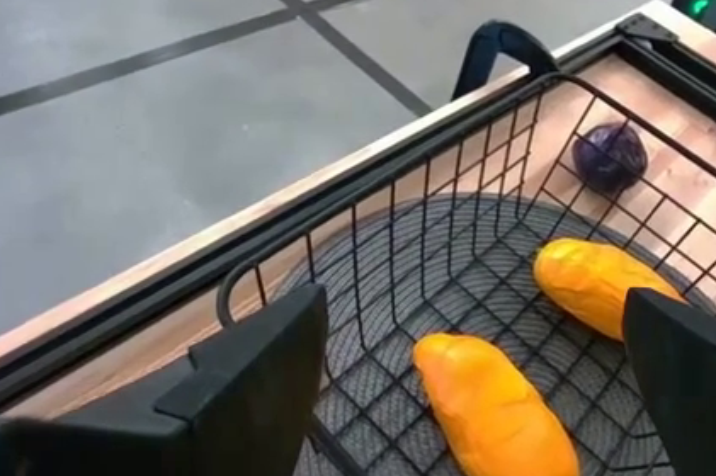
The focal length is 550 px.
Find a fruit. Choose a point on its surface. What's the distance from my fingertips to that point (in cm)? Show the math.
Where the fingertips would meet: pixel (488, 314), depth ~ 11.0 cm
Fruit: pixel (511, 444), depth ~ 28.3 cm
Ahead = object depth - fingertip depth = 28.3 - 11.0 = 17.3 cm
Right of the fingertips ~ 2.8 cm
Down from the fingertips ~ 9.8 cm
Straight-line distance = sqrt(ahead**2 + right**2 + down**2) = sqrt(17.3**2 + 2.8**2 + 9.8**2) = 20.1 cm
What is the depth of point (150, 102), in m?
1.610
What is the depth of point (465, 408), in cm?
29.6
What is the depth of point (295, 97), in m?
1.732
